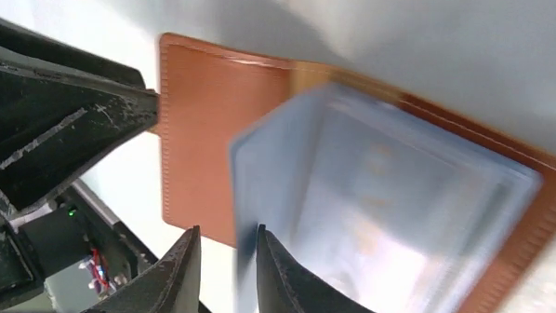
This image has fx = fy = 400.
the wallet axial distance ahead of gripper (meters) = 0.066
